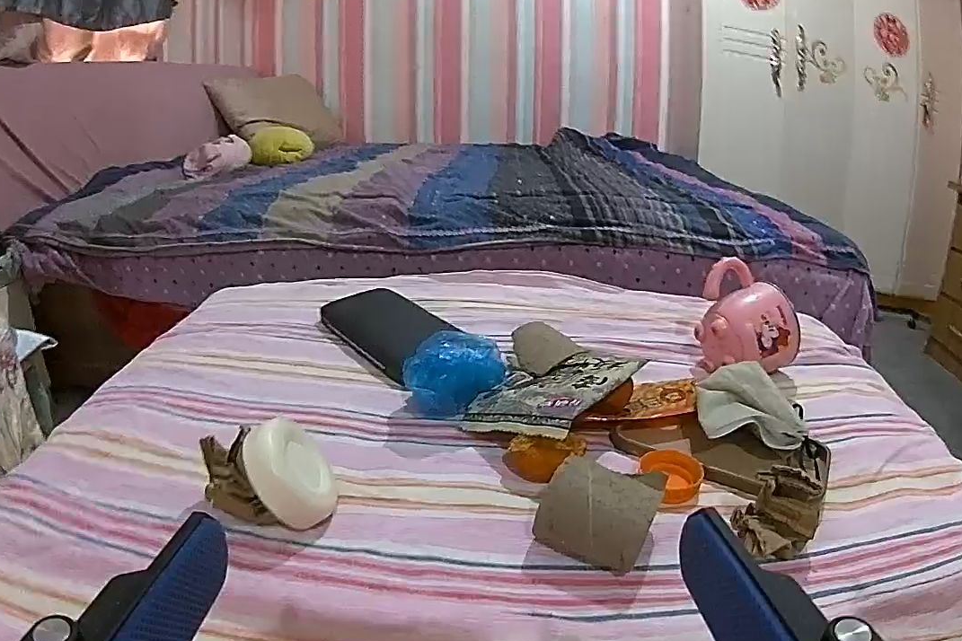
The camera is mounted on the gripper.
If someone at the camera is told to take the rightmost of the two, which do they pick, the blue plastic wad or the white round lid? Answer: the blue plastic wad
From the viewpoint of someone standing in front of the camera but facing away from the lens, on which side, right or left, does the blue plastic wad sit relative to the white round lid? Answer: right
